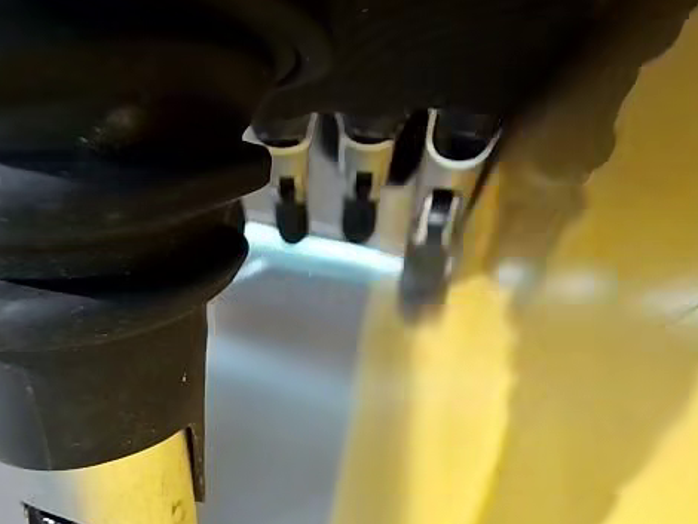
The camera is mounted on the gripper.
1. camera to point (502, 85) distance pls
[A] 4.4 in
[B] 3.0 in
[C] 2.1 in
A
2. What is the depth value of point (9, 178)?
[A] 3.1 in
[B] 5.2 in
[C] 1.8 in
C
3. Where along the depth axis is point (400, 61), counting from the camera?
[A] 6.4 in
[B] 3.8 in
B
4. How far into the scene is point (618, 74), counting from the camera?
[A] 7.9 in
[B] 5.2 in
B
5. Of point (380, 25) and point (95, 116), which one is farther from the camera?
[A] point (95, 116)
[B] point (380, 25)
B
